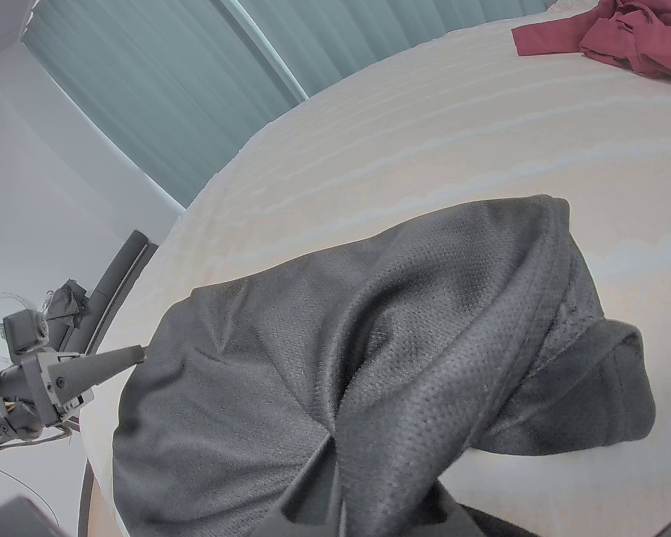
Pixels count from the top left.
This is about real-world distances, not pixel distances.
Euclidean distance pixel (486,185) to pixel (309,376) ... 15.3 cm.
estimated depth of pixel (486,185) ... 13.3 cm.
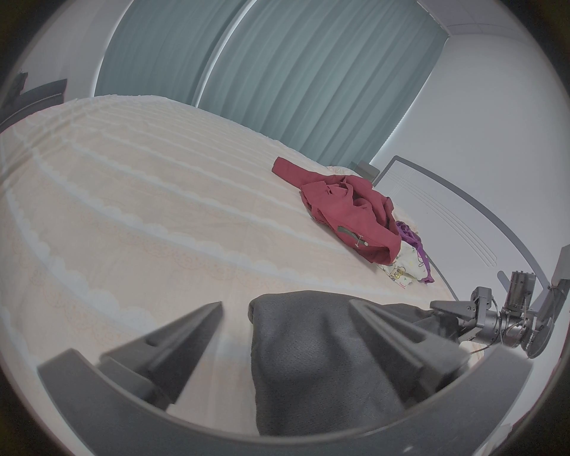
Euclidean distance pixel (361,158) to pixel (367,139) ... 21.4 cm.
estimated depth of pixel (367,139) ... 131.8 cm.
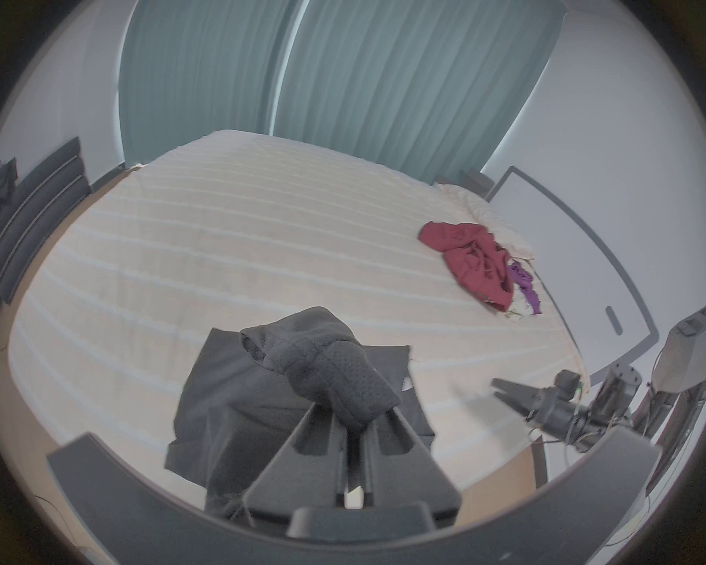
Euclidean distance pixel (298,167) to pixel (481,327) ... 84.1 cm.
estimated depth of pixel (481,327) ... 42.7 cm.
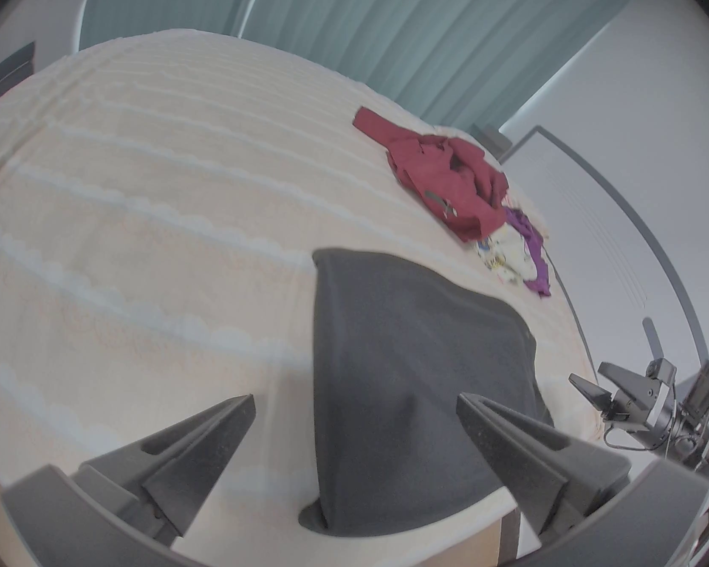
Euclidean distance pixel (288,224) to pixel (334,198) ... 7.5 cm.
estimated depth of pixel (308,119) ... 32.5 cm.
